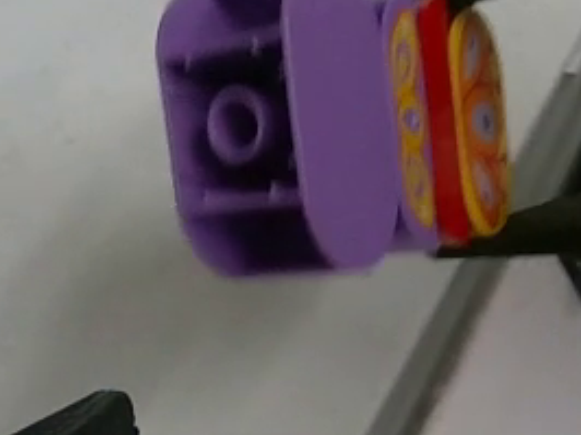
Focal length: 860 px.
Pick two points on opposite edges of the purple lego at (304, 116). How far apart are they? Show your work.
True size ≈ 4.8 cm
Opposite edges: (169, 130), (393, 107)
Size in pixels = √((393 - 169)² + (130 - 107)²) = 225 px
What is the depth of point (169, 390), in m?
0.35
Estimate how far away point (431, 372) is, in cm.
47.2
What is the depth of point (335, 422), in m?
0.41
